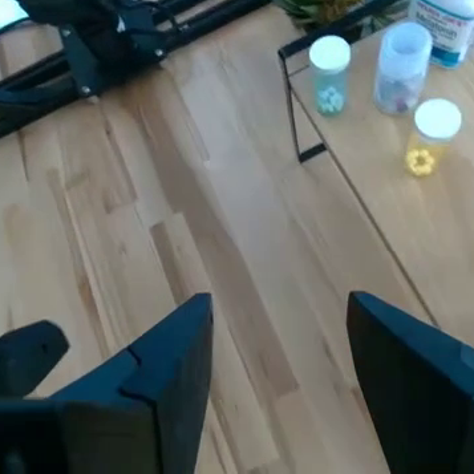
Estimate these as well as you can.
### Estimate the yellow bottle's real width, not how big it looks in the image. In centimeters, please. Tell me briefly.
Roughly 2.2 centimeters.

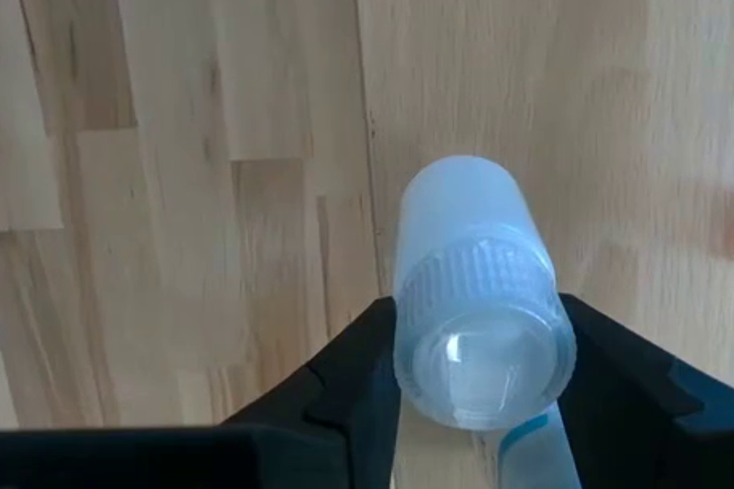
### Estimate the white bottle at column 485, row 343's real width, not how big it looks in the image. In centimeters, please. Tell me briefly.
Roughly 2.9 centimeters.

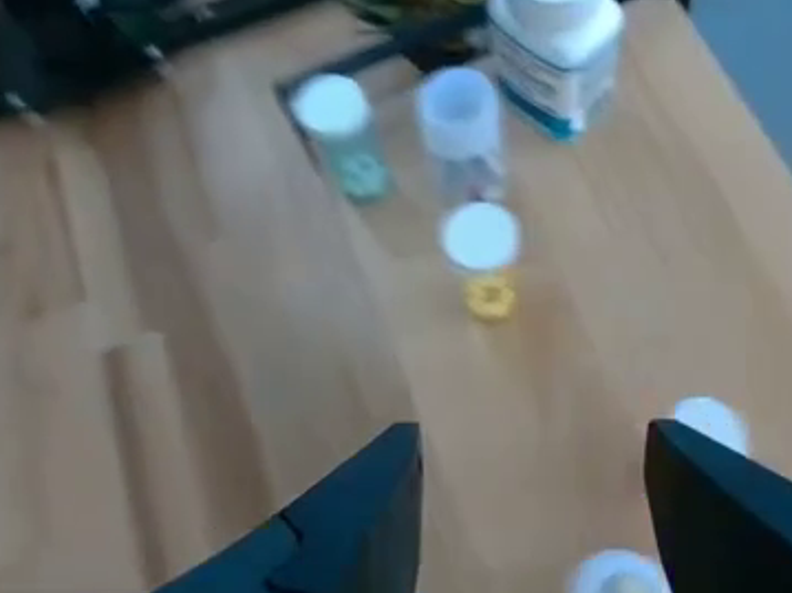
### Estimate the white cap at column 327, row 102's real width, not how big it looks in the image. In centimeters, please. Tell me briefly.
Roughly 3.0 centimeters.

